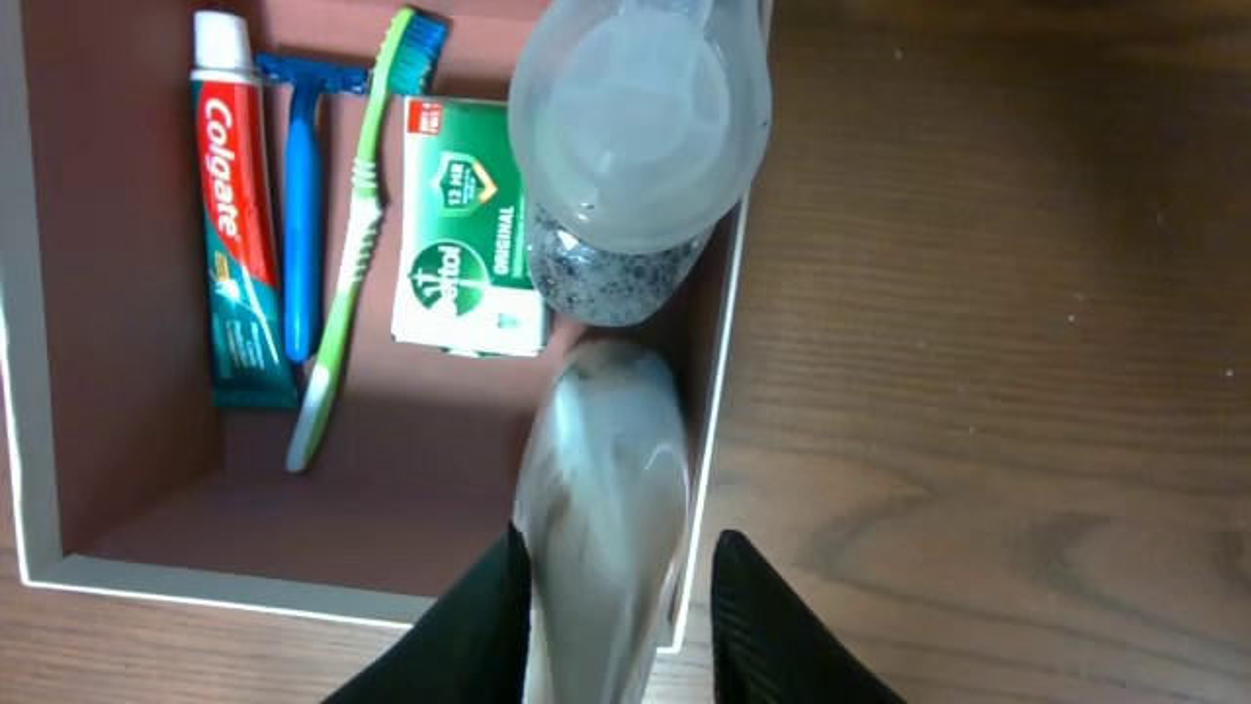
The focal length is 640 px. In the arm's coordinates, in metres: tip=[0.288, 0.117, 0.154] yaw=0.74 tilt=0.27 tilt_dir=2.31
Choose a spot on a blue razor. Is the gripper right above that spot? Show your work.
Blue razor: at (315, 77)
Spot straight below the gripper: (622, 371)
Gap right in the image ≈ -0.112 m
Gap up in the image ≈ 0.110 m
Image right, in the arm's axes = (cos(yaw), sin(yaw)) = (cos(0.74), sin(0.74)) = (0.738, 0.674)
Image up, in the arm's axes = (-sin(yaw), cos(yaw)) = (-0.674, 0.738)
Move = gap right × image right + gap up × image up = -0.112 × (0.738, 0.674) + 0.110 × (-0.674, 0.738) = (-0.157, 0.006) m
New position = tip + move = (0.288, 0.117) + (-0.157, 0.006) = (0.131, 0.123) m
Distance to move = √((-0.157)² + 0.006²) = 0.157 m
Lined up (within 0.02 m)? 0.157 ≥ 0.02, so no
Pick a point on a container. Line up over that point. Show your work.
Container: at (167, 515)
Spot straight below the gripper: (622, 371)
Gap right in the image ≈ -0.161 m
Gap up in the image ≈ -0.044 m
Image right, in the arm's axes = (cos(yaw), sin(yaw)) = (cos(0.74), sin(0.74)) = (0.738, 0.674)
Image up, in the arm's axes = (-sin(yaw), cos(yaw)) = (-0.674, 0.738)
Move = gap right × image right + gap up × image up = -0.161 × (0.738, 0.674) + (-0.044) × (-0.674, 0.738) = (-0.089, -0.141) m
New position = tip + move = (0.288, 0.117) + (-0.089, -0.141) = (0.199, -0.024) m
Distance to move = √((-0.089)² + (-0.141)²) = 0.167 m
Lined up before moving (within 0.02 m)? 0.167 ≥ 0.02, so no
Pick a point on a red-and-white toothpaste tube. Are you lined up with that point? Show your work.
Red-and-white toothpaste tube: at (255, 382)
Spot straight below the gripper: (622, 371)
Gap right in the image ≈ -0.147 m
Gap up in the image ≈ -0.004 m
Image right, in the arm's axes = (cos(yaw), sin(yaw)) = (cos(0.74), sin(0.74)) = (0.738, 0.674)
Image up, in the arm's axes = (-sin(yaw), cos(yaw)) = (-0.674, 0.738)
Move = gap right × image right + gap up × image up = -0.147 × (0.738, 0.674) + (-0.004) × (-0.674, 0.738) = (-0.106, -0.102) m
New position = tip + move = (0.288, 0.117) + (-0.106, -0.102) = (0.182, 0.015) m
Distance to move = √((-0.106)² + (-0.102)²) = 0.147 m
Lined up (within 0.02 m)? 0.147 ≥ 0.02, so no
